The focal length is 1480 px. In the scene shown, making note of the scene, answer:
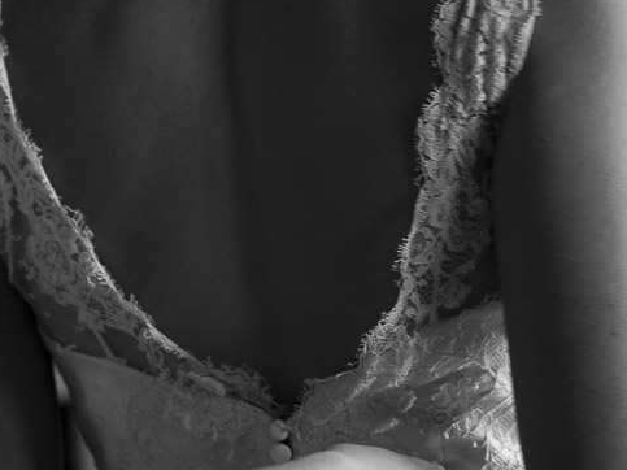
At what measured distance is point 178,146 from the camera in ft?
3.77

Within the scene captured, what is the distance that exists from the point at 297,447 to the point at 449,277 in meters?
0.18

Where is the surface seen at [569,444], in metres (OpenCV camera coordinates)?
(0.17, 0.14, 1.04)

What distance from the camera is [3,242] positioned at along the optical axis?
1.24 m

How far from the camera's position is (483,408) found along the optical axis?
1211 millimetres

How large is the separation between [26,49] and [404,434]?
1.45ft

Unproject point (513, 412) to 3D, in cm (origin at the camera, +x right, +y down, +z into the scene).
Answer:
(16, 14, 123)

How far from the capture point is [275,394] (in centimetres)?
120

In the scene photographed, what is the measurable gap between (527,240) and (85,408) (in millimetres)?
445

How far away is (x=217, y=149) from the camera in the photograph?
1.14 meters

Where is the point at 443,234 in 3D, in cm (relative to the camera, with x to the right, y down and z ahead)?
(10, 0, 112)

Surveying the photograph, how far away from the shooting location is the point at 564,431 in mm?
1042

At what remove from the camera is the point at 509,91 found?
1087mm

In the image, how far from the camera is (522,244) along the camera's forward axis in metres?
1.06

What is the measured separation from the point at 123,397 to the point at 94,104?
25 cm

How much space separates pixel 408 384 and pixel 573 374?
0.18 metres

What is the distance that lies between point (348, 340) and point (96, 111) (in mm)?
270

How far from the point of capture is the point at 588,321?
3.39 ft
